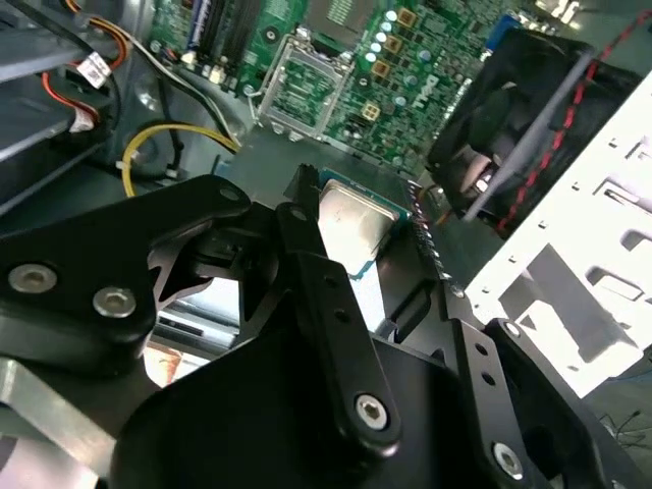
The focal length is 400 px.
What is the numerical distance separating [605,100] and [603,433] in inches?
5.78

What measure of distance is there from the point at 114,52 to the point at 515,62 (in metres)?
0.259

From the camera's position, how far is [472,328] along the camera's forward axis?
0.100 meters

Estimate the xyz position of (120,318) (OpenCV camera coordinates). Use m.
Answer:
(-0.032, 0.012, 0.063)

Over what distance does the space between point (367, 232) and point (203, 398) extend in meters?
0.102

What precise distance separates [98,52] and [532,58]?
0.262 meters

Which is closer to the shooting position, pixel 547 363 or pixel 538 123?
pixel 547 363

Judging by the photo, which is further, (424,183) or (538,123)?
(424,183)

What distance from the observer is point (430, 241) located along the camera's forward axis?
145mm

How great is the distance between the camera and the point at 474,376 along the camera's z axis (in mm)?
83

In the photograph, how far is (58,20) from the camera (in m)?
0.259

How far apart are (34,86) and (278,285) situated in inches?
11.40

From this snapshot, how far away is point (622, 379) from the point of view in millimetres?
1753

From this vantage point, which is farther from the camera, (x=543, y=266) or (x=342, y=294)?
(x=543, y=266)

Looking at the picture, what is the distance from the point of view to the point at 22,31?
0.722ft

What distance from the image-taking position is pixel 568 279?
13.24 inches

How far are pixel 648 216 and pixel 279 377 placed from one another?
1.419 feet

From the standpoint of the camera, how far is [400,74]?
0.302m

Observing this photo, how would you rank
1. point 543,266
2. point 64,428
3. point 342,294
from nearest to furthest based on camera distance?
point 64,428, point 342,294, point 543,266

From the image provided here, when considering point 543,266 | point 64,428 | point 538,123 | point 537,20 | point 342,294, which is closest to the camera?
point 64,428

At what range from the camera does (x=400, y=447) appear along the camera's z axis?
67 mm

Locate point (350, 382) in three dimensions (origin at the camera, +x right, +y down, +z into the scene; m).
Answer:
(0.004, 0.023, 0.066)

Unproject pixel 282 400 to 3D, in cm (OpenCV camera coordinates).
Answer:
(-0.7, 2.6, 6.6)
